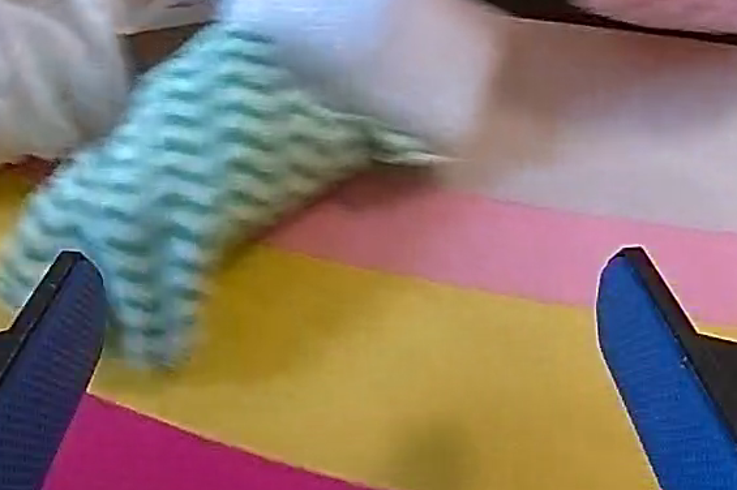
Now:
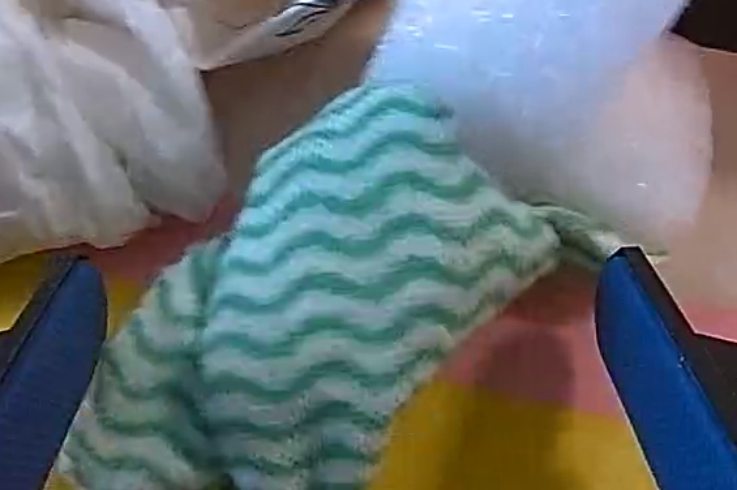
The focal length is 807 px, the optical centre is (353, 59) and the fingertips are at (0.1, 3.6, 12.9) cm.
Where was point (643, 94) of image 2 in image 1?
[419, 32]
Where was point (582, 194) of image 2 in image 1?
[374, 105]
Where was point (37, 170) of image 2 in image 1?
[1, 91]
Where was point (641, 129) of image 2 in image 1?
[421, 58]
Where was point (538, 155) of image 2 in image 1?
[330, 66]
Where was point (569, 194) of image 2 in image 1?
[364, 105]
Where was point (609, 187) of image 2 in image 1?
[396, 100]
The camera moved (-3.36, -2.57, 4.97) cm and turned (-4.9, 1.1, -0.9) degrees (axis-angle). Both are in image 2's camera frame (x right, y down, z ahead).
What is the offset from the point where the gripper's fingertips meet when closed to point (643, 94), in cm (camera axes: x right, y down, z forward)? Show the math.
Same point in image 1: (419, 32)
Lens distortion: small
Corrected for the turn = (419, 32) rotated by (4.9, -1.1, 0.9) degrees = (405, -36)
Disparity in x = 405 - 643 = -238 px
Pixels from centre = 405 - 353 = 52 px
Depth = (focal length * move right - pixels from centre * move ahead) / disparity = (807 * (-3.36) - 52 * 4.97) / (-238) = (-2711.52 - 258.44) / (-238) = -2969.96 / (-238) = 12.5 cm
Right of the camera: about 4.7 cm
Down from the camera: about 0.6 cm
Offset = (right, down, depth) - fingertips = (4.7, 0.6, 12.5) - (0.1, 3.6, 12.9) = (4.6, -3.0, -0.4) cm
Is that point where the fingertips would close? no
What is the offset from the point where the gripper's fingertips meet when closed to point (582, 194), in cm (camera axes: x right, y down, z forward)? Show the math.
Same point in image 1: (374, 105)
Lens distortion: small
Corrected for the turn = (374, 105) rotated by (4.9, -1.1, 0.9) degrees = (358, 36)
Disparity in x = 358 - 582 = -224 px
Pixels from centre = 358 - 353 = 5 px
Depth = (focal length * move right - pixels from centre * move ahead) / disparity = (807 * (-3.36) - 5 * 4.97) / (-224) = (-2711.52 - 24.85) / (-224) = -2736.37 / (-224) = 12.2 cm
Right of the camera: about 3.6 cm
Down from the camera: about 2.1 cm
Offset = (right, down, depth) - fingertips = (3.6, 2.1, 12.2) - (0.1, 3.6, 12.9) = (3.5, -1.5, -0.7) cm
Is that point where the fingertips would close? maybe
